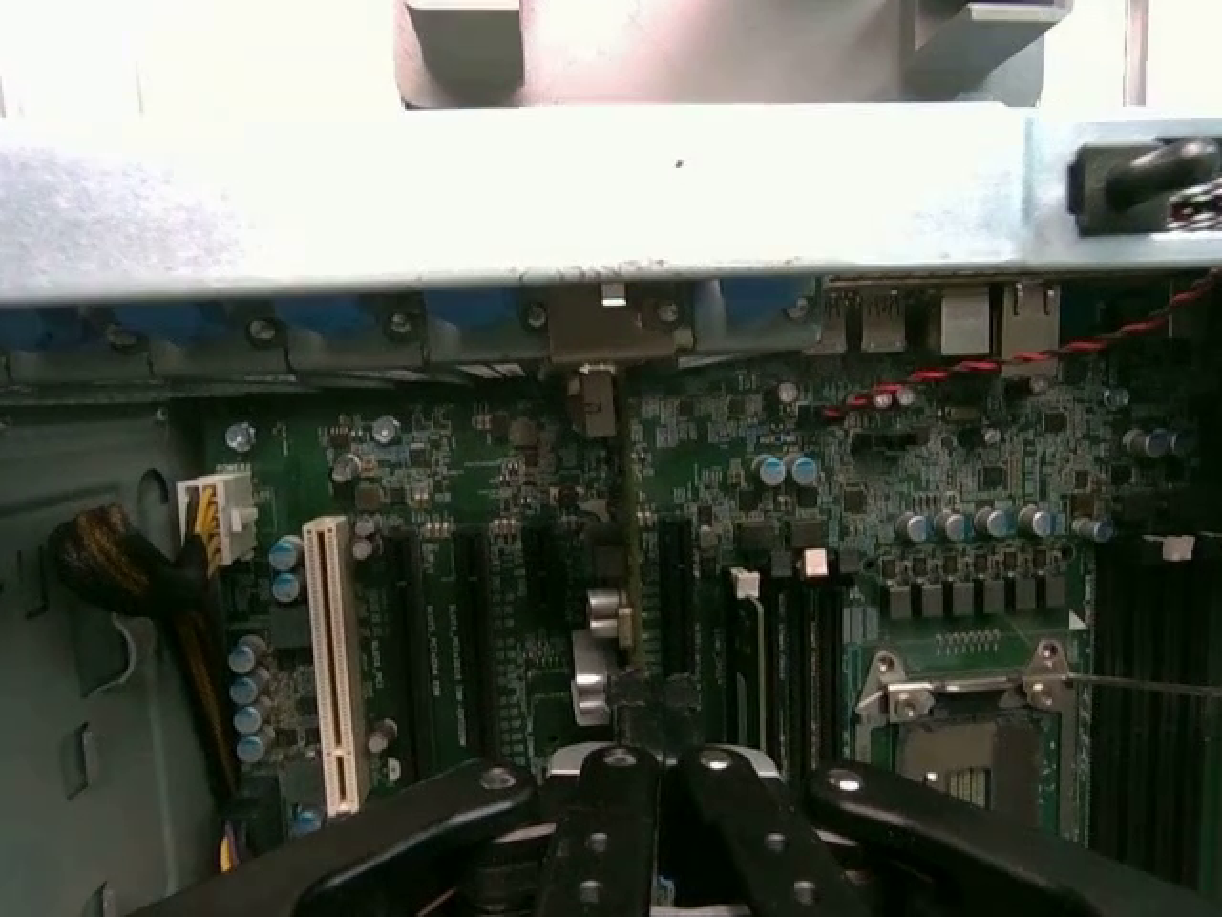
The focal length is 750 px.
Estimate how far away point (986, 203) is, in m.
0.079
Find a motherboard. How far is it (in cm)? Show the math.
Pixel: (846, 539)
Edge pixels: (223, 578), (1116, 563)
Apparent span = sqrt((1116 - 223)^2 + (578 - 563)^2) = 893 px
True span: about 28.2 cm
Depth = focal length * true span / apparent span = 750 * 28.2 / 893 = 23.7 cm
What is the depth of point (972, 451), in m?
0.238
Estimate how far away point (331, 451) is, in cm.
22.2
